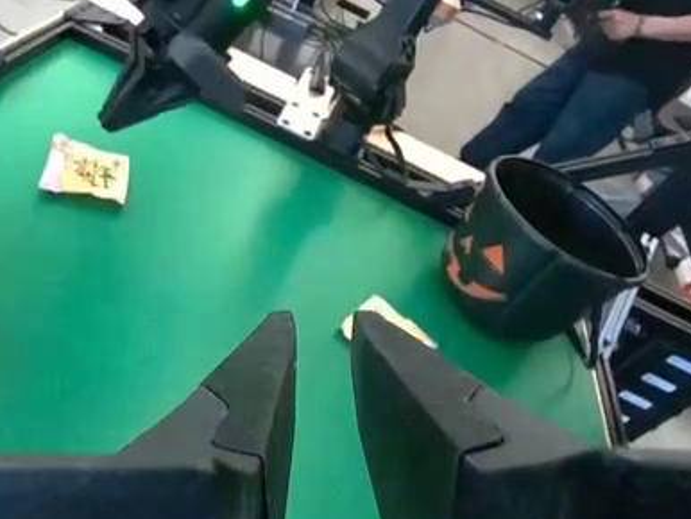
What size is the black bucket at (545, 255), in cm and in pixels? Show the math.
Real size ≈ 14.6 cm
Opposite edges: (464, 219), (606, 298)
Size in the image = √((606 - 464)² + (298 - 219)²) = 162 px
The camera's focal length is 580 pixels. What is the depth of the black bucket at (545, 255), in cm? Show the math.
Depth = focal length × real size / size in the image = 580 × 14.6 / 162 = 52.3 cm
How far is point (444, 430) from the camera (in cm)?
6.3
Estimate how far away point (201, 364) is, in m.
0.458
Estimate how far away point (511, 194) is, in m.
0.639
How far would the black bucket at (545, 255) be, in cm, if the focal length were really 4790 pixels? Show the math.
Depth = focal length × real size / size in the image = 4790 × 14.6 / 162 = 431.7 cm
